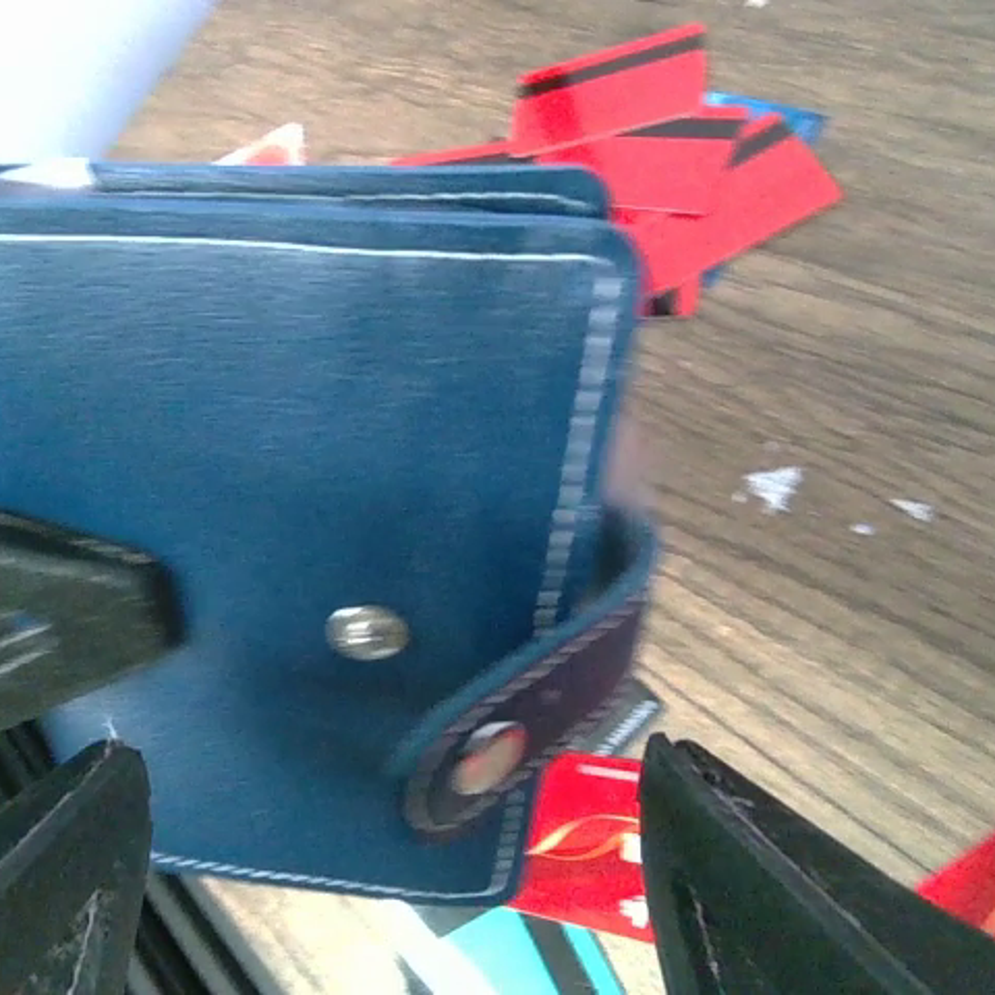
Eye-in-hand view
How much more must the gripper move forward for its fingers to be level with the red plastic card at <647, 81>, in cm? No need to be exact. 34 cm more.
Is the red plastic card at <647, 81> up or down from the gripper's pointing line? It's up.
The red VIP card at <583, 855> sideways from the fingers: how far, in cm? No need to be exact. I'd say 6 cm right.
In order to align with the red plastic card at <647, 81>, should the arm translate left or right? Going by the photo, right.
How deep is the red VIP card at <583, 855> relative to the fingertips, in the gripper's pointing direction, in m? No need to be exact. 0.12 m more.
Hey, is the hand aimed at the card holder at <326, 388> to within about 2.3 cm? no
